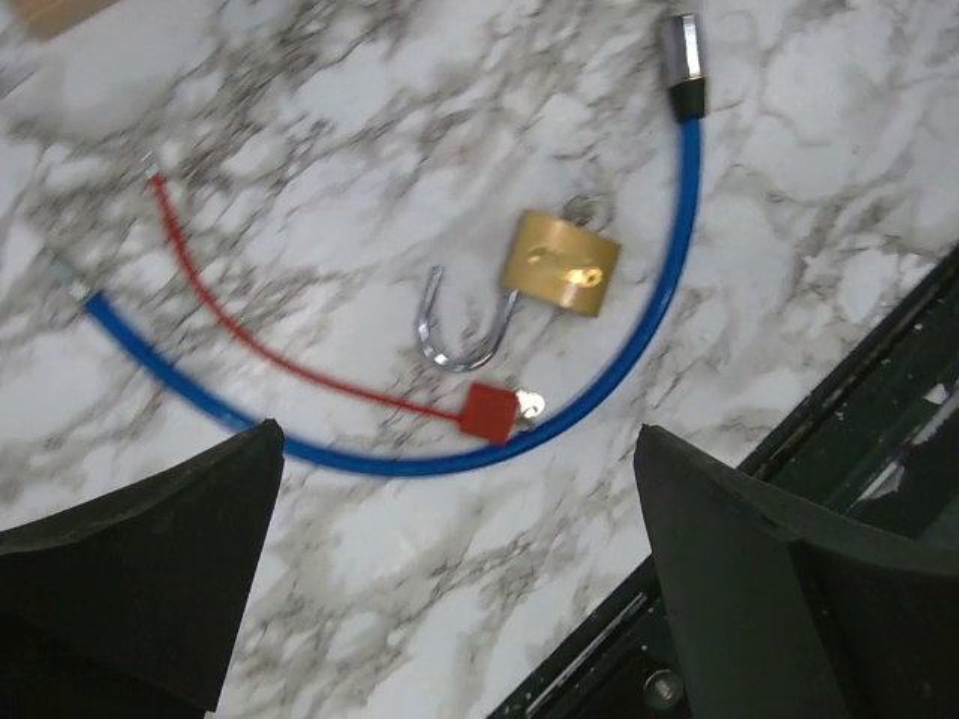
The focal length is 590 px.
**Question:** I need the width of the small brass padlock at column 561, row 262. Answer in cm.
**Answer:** 6.5 cm

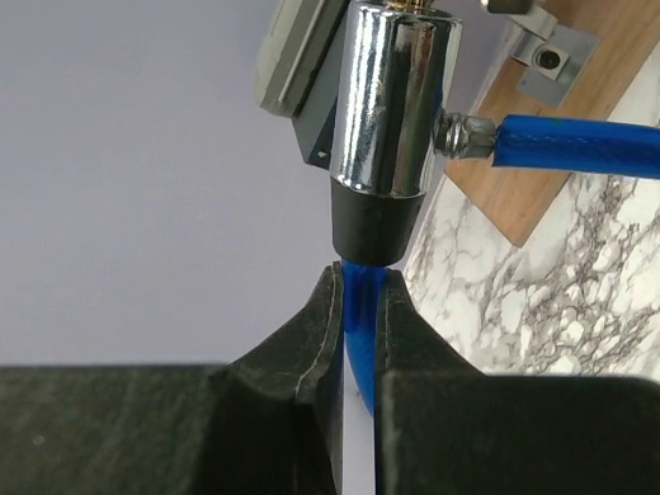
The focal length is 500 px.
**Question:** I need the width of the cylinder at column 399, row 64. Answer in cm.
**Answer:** 2.2 cm

